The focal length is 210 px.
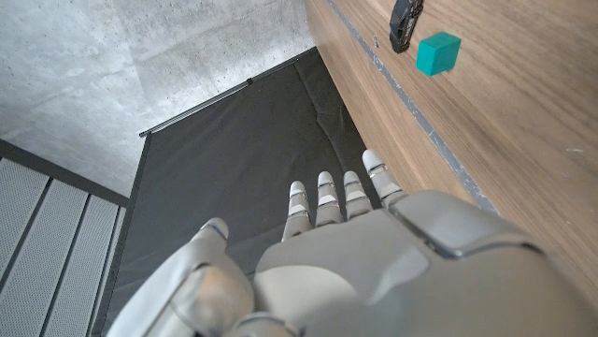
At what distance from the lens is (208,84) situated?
1.034 m

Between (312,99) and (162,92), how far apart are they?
2.497ft

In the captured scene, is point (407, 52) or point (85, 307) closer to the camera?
point (407, 52)

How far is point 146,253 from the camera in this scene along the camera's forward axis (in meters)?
0.664

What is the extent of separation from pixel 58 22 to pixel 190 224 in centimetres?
83.9

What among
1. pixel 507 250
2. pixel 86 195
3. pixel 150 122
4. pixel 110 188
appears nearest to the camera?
pixel 507 250

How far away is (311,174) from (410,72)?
38.7 centimetres

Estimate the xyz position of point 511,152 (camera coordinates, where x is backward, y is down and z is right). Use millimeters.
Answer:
(-181, -18, 189)

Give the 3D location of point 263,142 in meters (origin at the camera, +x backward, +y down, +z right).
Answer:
(-0.761, -0.106, -0.112)

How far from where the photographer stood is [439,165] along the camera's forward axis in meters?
0.289

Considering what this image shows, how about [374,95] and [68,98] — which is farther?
[68,98]

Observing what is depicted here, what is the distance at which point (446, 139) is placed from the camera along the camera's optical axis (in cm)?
25.9

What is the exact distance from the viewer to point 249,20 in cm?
86.8

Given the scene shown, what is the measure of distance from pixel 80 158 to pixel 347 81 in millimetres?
1566

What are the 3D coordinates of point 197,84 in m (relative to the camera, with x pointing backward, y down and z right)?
(-1.024, -0.404, -0.477)

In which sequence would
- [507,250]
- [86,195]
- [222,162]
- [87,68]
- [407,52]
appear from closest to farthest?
1. [507,250]
2. [407,52]
3. [222,162]
4. [87,68]
5. [86,195]

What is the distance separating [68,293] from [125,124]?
88.5 centimetres

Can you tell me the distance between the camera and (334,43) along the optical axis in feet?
2.038

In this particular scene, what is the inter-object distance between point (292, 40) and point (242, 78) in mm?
293

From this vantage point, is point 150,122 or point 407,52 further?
point 150,122

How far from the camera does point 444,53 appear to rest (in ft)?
0.672

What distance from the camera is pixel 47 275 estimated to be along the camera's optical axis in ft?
3.497

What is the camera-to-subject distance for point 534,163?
0.165 metres
